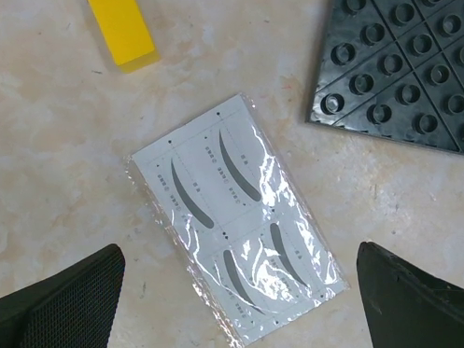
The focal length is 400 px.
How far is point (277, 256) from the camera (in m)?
0.275
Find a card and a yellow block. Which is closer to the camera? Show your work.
Card: pixel (239, 215), depth ≈ 27.0 cm
Yellow block: pixel (118, 19), depth ≈ 22.9 cm
Depths: 22.9 < 27.0
Closer to the camera: yellow block
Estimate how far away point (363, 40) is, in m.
0.258
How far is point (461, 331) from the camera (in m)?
0.079
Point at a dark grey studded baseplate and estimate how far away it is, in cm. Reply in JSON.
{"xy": [426, 56], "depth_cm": 26.3}
